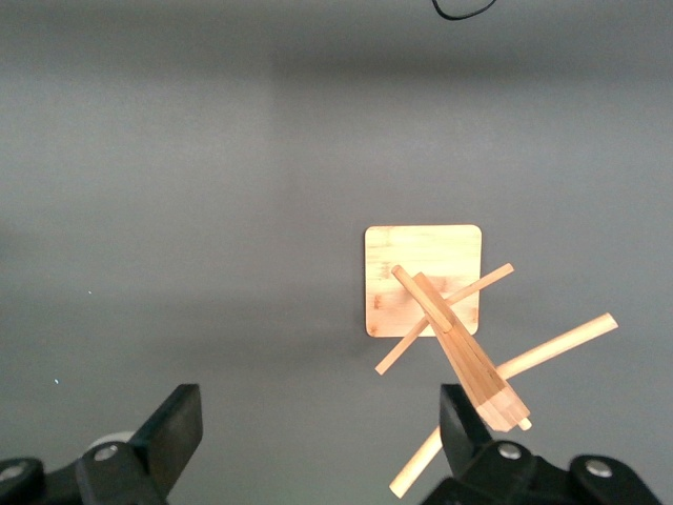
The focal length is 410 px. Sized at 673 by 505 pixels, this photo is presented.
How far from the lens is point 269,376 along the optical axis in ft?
2.01

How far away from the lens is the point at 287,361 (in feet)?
1.99

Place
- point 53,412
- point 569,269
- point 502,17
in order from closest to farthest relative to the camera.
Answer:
point 502,17
point 569,269
point 53,412

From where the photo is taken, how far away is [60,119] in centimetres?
56.0

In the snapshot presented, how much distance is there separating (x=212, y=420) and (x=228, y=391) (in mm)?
55

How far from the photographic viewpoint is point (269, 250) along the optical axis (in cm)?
58.1

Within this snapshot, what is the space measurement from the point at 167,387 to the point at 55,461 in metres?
0.23

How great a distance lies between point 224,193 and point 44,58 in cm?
30.0

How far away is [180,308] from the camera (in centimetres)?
59.9

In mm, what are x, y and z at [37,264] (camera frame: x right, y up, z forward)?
(-447, -15, 595)

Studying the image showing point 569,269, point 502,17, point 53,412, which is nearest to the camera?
point 502,17

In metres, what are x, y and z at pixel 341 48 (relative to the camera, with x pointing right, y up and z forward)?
(0.002, 0.271, 0.534)

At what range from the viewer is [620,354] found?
59.1 cm

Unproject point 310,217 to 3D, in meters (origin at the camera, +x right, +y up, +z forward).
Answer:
(-0.040, 0.052, 0.571)

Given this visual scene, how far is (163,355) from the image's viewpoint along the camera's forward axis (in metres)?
0.61

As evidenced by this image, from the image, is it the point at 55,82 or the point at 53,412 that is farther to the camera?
the point at 53,412

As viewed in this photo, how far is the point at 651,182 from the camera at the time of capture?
0.55m

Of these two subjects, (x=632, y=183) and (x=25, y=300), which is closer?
(x=632, y=183)

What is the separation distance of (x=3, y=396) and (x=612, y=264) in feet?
3.07

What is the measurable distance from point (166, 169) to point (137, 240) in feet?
0.37

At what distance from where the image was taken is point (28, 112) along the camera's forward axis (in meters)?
0.56

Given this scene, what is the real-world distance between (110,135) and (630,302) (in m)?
0.77

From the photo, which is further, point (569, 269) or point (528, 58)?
point (569, 269)
